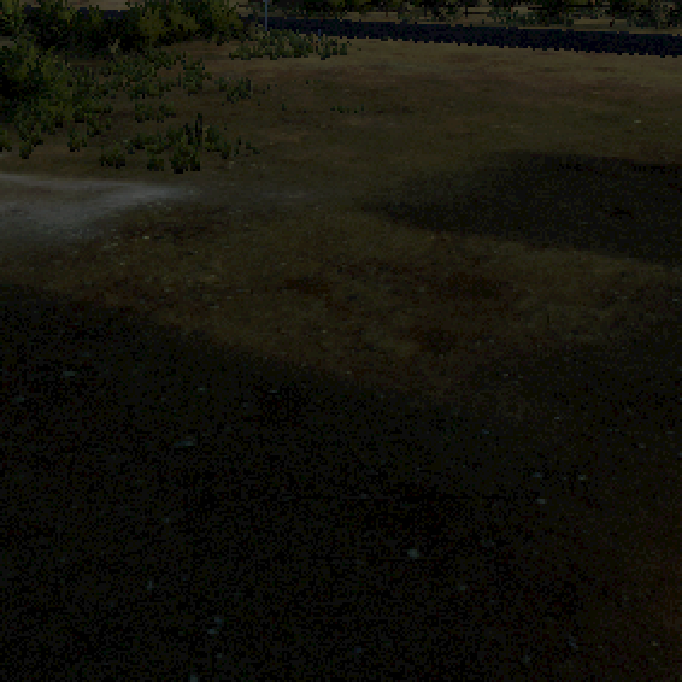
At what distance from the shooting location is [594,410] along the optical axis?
6306 mm

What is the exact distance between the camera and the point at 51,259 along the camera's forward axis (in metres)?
9.21

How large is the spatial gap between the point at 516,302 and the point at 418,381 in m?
2.13

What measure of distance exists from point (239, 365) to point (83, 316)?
198 cm

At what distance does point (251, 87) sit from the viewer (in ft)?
67.4

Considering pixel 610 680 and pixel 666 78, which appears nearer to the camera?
pixel 610 680

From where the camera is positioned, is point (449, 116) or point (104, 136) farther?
point (449, 116)

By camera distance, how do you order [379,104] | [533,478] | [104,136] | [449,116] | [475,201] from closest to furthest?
[533,478] < [475,201] < [104,136] < [449,116] < [379,104]

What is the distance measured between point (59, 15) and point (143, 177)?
24.7 metres

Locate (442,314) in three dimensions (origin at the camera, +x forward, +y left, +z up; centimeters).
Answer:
(803, -98, 26)

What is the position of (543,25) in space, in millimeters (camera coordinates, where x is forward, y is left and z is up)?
(39498, -9538, 15268)

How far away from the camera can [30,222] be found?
10.7 m

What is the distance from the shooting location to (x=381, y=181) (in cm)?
1281

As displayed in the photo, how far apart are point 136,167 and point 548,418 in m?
10.1

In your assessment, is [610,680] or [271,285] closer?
[610,680]

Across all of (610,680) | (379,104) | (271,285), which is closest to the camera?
(610,680)

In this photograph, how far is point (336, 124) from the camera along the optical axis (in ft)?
56.8

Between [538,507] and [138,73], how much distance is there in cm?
2174

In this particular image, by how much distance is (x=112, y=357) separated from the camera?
6.83m

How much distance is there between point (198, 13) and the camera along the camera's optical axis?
99.2ft

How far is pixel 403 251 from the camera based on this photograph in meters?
9.58

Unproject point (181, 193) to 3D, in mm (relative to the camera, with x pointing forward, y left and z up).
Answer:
(12007, 2544, 2317)

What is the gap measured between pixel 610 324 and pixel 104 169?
9503mm
